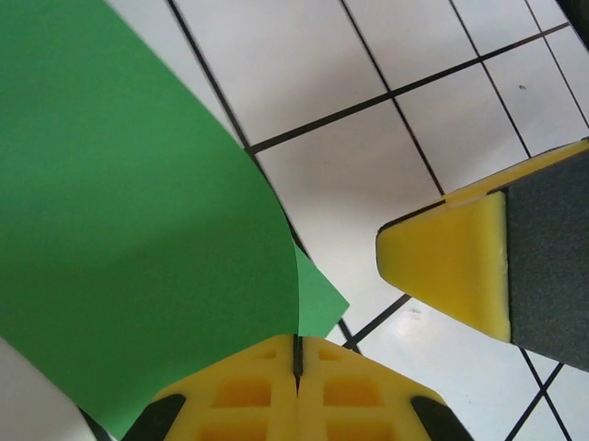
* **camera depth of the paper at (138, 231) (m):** 0.138
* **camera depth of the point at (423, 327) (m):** 0.189
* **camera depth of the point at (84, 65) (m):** 0.140
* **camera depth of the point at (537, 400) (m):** 0.215
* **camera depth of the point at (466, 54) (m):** 0.254
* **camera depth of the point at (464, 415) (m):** 0.189
